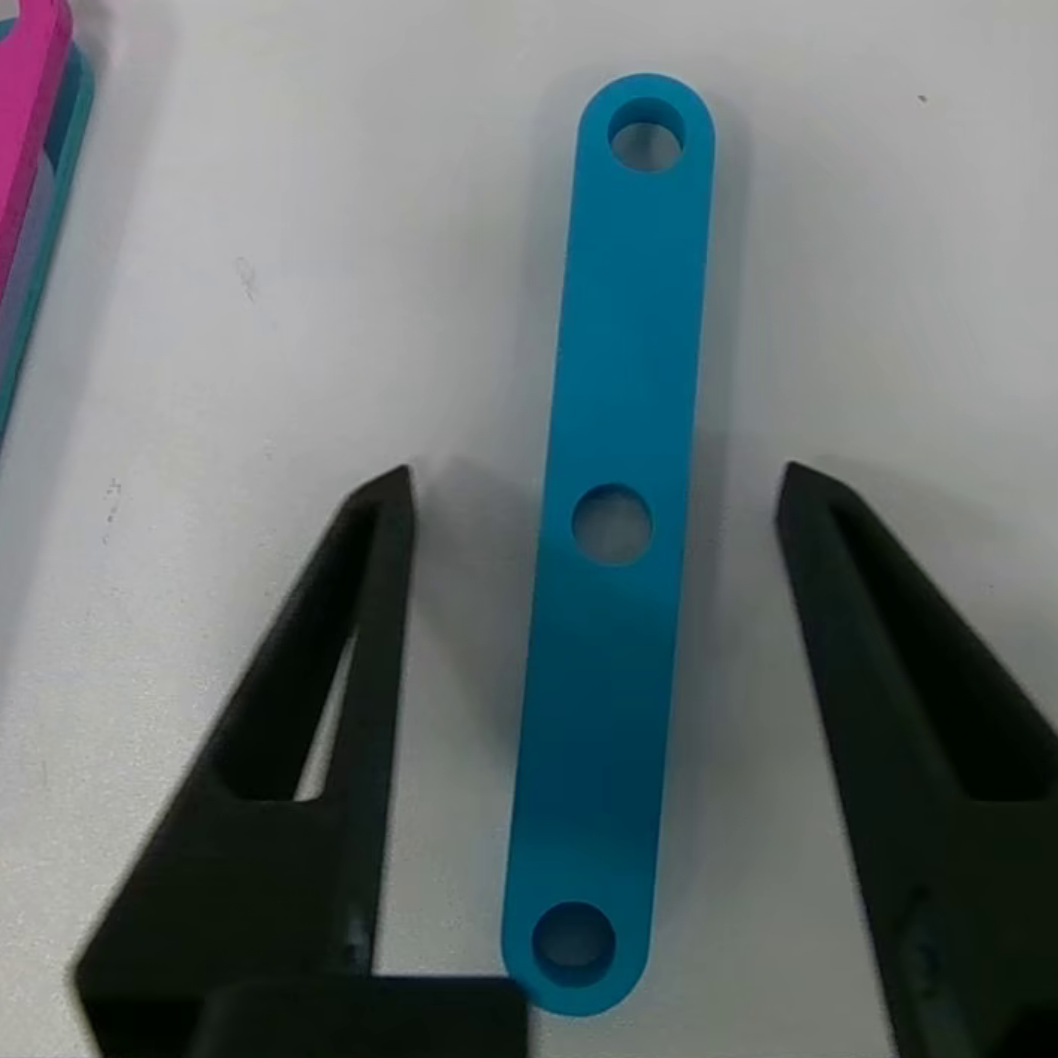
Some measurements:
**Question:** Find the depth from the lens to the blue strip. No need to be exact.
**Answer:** 11 cm

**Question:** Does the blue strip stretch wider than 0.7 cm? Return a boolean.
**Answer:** true

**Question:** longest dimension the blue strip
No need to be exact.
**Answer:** 11 cm

